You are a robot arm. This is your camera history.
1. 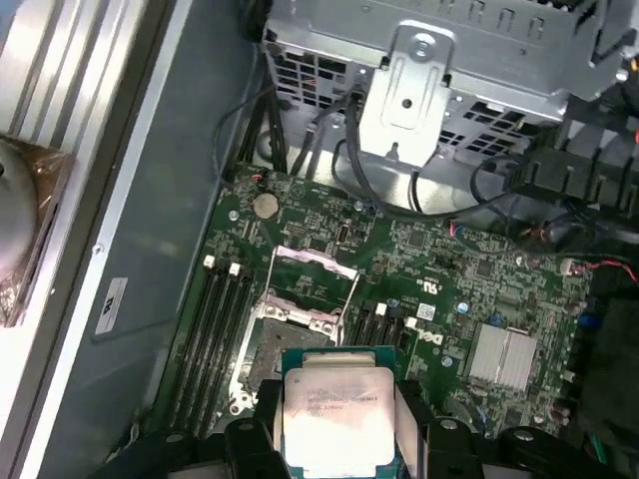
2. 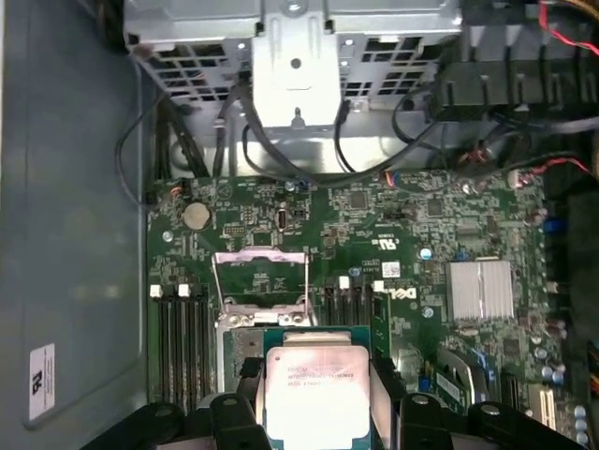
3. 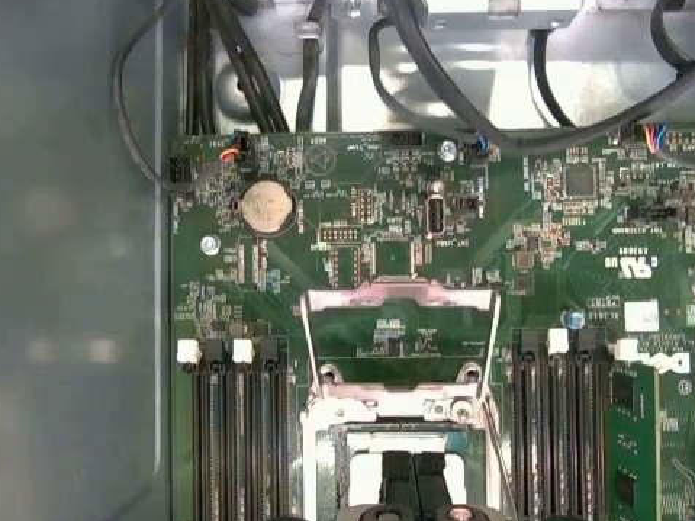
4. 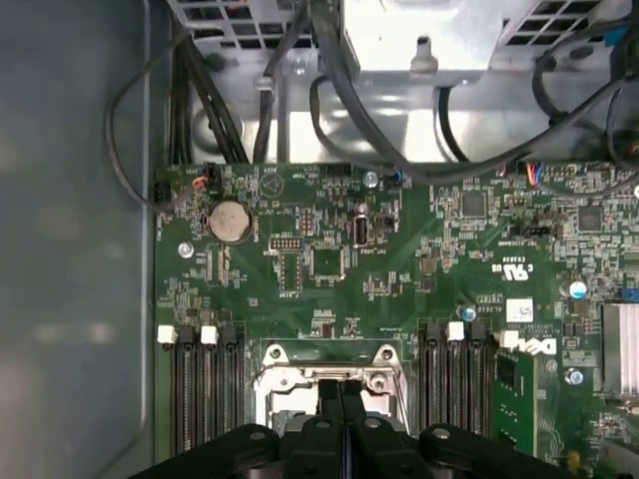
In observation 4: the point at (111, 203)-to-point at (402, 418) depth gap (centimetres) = 2.8
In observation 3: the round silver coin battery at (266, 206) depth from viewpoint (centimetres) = 22.4
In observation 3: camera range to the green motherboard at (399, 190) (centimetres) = 22.6
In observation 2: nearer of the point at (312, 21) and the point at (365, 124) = point at (312, 21)
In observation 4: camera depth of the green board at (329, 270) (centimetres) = 20.0
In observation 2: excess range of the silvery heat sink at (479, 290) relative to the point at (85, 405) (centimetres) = 6.5
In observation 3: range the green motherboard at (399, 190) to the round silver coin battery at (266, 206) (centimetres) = 5.2
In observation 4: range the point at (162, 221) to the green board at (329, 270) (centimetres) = 9.0
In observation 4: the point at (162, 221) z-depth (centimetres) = 20.3
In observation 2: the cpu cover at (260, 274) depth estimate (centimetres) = 28.0
